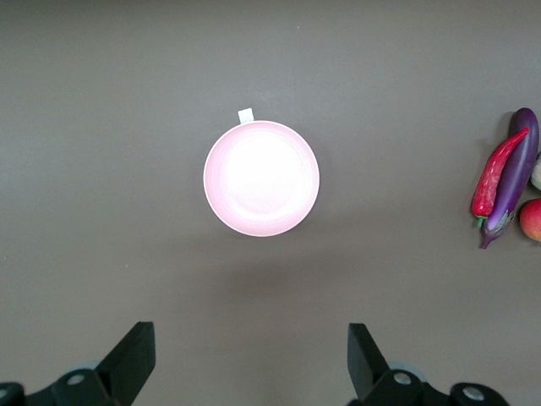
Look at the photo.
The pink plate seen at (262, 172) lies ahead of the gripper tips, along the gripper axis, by 424 mm.
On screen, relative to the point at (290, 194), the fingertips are lower.
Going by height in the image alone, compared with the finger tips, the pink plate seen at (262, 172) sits higher.
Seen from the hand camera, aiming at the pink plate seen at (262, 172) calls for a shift up.
